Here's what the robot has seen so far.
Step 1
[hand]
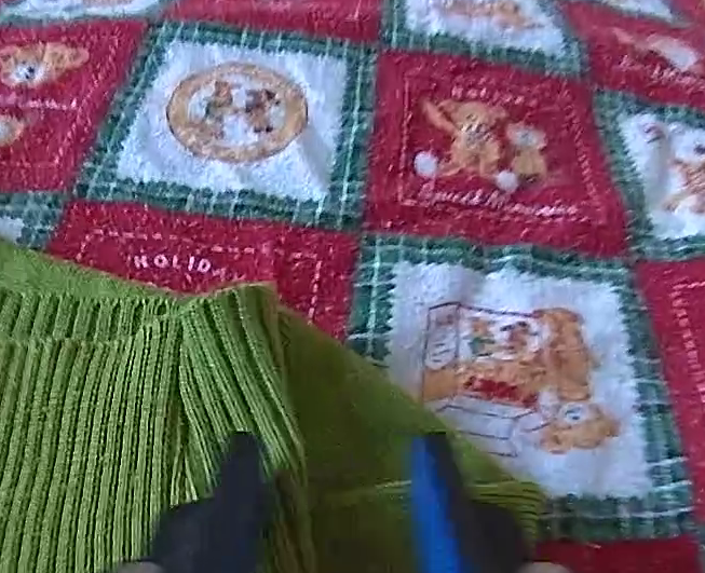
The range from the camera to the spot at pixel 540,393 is 17.0 centimetres.
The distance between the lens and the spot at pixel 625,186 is 22.9 centimetres.
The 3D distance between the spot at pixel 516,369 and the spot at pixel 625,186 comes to 9.9 centimetres.
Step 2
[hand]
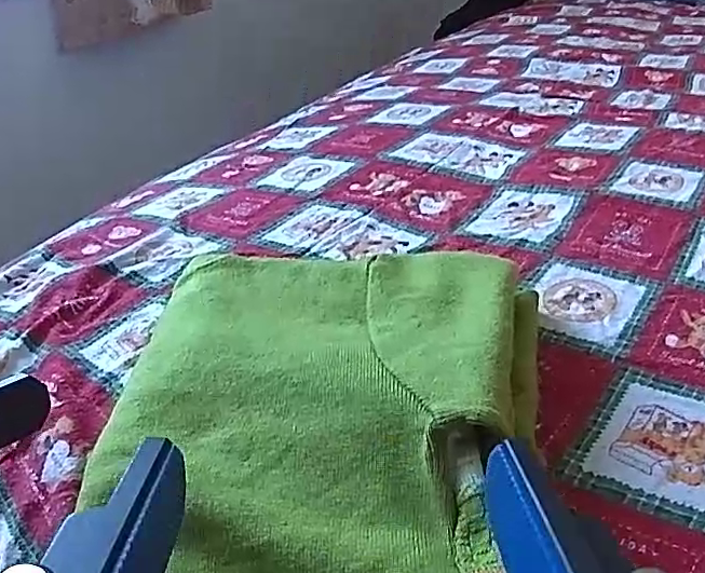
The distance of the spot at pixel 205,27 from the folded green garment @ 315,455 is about 155.7 centimetres.
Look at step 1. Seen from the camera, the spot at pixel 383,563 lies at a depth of 11.3 centimetres.
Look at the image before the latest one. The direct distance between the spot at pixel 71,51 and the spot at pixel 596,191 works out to 21.3 centimetres.
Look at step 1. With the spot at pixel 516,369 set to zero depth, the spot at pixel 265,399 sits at -3.7 centimetres.
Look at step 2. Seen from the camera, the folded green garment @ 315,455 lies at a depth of 28.4 centimetres.
